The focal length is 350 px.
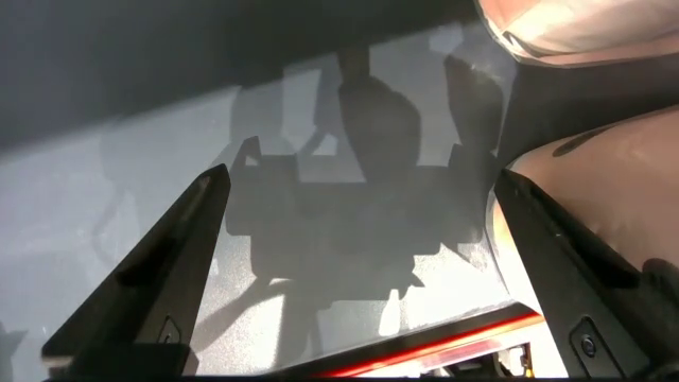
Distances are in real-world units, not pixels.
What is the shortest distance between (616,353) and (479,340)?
0.105 metres

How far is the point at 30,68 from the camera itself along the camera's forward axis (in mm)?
167

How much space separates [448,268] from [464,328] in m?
0.030

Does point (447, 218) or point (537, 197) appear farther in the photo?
point (447, 218)

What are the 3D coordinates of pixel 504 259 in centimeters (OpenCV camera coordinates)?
(7.7, 3.0, 16.6)

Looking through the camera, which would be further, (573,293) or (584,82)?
(584,82)

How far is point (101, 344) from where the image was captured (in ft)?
0.214

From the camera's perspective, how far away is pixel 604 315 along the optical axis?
0.074 meters

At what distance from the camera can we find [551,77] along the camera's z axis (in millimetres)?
169

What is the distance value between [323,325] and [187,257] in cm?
9.3

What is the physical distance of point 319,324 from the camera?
0.168 m

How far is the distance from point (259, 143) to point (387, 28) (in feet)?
0.270

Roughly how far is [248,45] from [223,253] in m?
0.100

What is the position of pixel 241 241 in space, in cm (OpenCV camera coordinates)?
(-4.7, 2.1, 16.7)

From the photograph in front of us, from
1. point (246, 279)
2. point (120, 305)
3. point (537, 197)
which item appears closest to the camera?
point (120, 305)

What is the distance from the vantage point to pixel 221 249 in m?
0.167

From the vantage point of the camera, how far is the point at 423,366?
17.0 centimetres

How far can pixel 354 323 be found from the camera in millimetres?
168

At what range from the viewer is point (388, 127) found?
0.169 meters

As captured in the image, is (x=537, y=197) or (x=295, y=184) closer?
(x=537, y=197)

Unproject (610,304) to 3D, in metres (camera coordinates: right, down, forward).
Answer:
(0.056, 0.022, 0.073)

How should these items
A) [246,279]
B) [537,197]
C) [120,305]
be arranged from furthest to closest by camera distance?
[246,279] > [537,197] > [120,305]

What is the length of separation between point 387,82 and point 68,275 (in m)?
0.177
